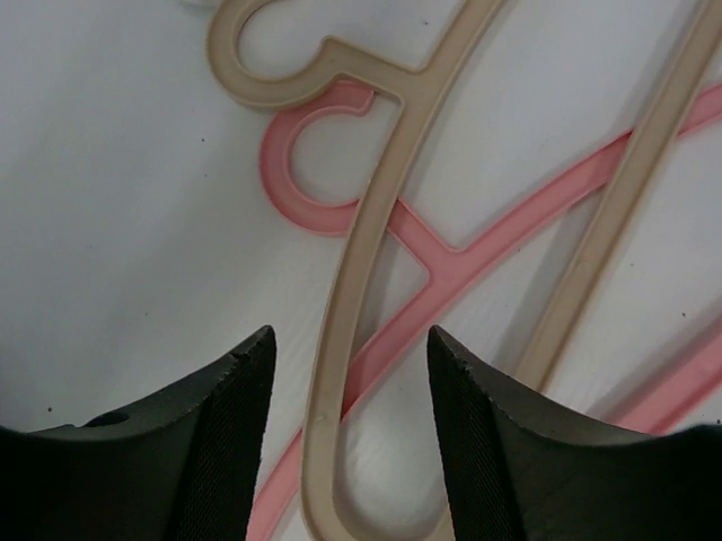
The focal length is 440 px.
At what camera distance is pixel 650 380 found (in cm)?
19.0

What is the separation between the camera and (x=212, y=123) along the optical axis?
231 mm

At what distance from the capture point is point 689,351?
0.188 m

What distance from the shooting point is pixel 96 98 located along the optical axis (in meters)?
0.243

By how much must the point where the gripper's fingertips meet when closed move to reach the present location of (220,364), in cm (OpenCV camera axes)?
(-3.0, 0.2, -4.3)

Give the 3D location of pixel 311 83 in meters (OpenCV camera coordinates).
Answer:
(-0.024, -0.095, 0.220)

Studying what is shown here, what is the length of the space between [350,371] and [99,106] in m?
0.199

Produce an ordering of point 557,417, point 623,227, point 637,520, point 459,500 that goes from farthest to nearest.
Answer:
point 623,227, point 459,500, point 557,417, point 637,520

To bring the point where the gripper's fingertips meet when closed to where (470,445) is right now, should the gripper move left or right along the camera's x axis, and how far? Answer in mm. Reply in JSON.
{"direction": "right", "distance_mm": 27}

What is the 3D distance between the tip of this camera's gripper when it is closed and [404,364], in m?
0.067

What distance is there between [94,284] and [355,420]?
6.15 inches

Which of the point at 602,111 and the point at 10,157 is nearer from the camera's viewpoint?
the point at 602,111

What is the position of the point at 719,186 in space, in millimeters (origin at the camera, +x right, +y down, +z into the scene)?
(159, -39, 193)

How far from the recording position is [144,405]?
0.269 ft

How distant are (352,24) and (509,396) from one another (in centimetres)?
20.7

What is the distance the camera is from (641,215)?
0.197 metres

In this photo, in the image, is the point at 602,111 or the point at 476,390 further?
the point at 602,111

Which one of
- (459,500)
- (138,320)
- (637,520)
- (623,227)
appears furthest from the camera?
(138,320)

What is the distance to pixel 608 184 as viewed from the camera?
7.54 inches

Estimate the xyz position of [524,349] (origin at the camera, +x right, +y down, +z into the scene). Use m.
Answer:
(0.074, 0.035, 0.200)

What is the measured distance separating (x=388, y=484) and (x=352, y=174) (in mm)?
148

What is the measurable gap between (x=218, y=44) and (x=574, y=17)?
0.178 m

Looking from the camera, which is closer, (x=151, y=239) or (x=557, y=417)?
(x=557, y=417)

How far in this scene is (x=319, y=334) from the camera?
20.1 centimetres

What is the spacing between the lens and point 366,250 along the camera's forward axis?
203 millimetres

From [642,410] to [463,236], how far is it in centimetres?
10.6

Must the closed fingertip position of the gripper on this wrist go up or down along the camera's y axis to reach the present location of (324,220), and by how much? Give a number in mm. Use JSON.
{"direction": "up", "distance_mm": 46}
